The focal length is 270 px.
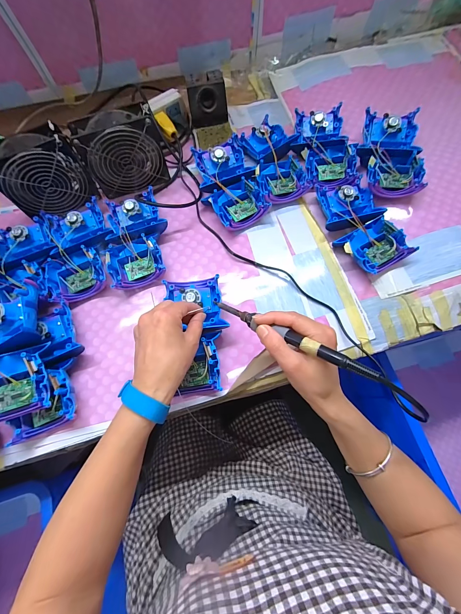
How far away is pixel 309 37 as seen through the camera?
0.558 m

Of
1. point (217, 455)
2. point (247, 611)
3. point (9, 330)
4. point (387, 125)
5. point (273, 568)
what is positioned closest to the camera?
point (247, 611)

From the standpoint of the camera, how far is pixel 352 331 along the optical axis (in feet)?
1.275

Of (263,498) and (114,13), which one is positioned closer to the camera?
(263,498)

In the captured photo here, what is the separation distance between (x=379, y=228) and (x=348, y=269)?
0.258 ft

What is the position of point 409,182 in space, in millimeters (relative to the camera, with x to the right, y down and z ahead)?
(280, -196, 419)

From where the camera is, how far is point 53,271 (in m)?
0.411

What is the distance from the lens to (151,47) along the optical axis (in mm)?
512

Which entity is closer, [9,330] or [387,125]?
[9,330]

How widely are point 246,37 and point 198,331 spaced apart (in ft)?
1.989

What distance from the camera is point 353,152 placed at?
44.7 cm

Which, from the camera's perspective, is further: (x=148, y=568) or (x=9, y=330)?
(x=148, y=568)

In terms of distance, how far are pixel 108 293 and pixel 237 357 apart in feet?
0.741

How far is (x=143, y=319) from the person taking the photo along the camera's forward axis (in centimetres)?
29.4

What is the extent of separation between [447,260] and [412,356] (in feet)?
1.700

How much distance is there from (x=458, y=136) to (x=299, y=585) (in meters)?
0.696

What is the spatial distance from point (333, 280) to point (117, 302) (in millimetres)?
336

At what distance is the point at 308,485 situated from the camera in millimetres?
444

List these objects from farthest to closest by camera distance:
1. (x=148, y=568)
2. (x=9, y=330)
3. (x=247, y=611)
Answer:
(x=148, y=568) → (x=9, y=330) → (x=247, y=611)

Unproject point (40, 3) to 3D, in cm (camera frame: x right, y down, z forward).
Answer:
(-29.5, -47.1, 41.5)

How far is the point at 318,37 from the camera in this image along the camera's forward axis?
0.564 meters

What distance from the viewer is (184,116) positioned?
0.525 metres

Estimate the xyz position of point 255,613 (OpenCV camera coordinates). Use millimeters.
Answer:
(18, 218, 191)
